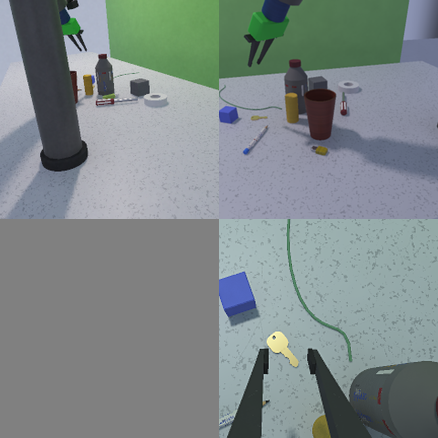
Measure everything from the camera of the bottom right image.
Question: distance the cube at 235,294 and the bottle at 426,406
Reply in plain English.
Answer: Approximately 7.2 inches.

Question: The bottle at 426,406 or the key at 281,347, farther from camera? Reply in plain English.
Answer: My answer is the key.

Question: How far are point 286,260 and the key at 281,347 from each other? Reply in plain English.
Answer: Roughly 3.9 inches.

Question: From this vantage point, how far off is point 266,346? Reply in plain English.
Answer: Looks like 11.2 inches.

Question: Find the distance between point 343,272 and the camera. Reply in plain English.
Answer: Around 12.6 inches.

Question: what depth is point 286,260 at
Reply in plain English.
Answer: Its depth is about 12.1 inches.

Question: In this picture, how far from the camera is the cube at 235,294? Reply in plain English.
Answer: The depth is 10.1 inches.

